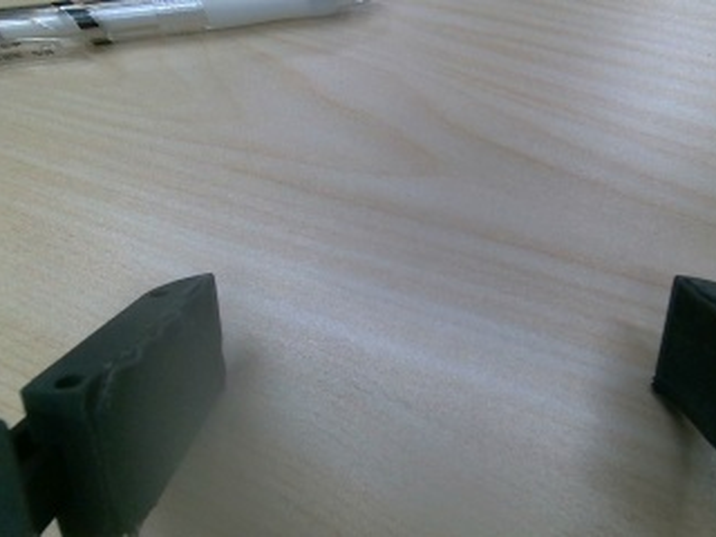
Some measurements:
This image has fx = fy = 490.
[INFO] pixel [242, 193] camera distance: 12.3 centimetres
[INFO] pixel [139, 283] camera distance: 11.4 centimetres
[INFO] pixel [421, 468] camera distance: 9.1 centimetres
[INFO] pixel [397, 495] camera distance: 8.9 centimetres
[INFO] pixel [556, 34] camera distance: 14.3 centimetres
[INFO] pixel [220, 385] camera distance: 10.1 centimetres
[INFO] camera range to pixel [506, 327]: 10.2 centimetres
